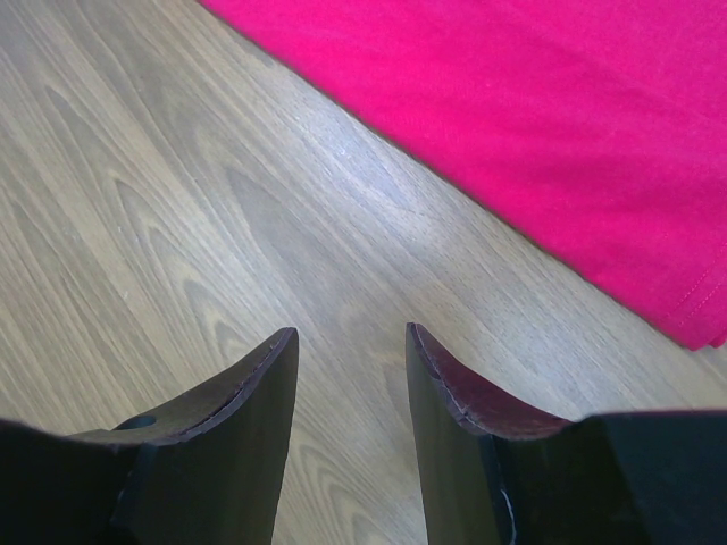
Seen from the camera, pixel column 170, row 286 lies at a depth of 11.3 in.
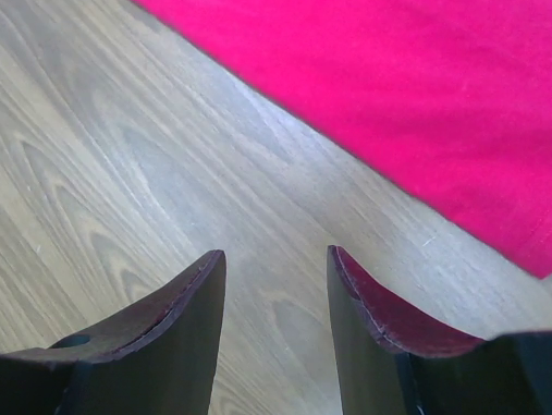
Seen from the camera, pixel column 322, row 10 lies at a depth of 10.5 in.
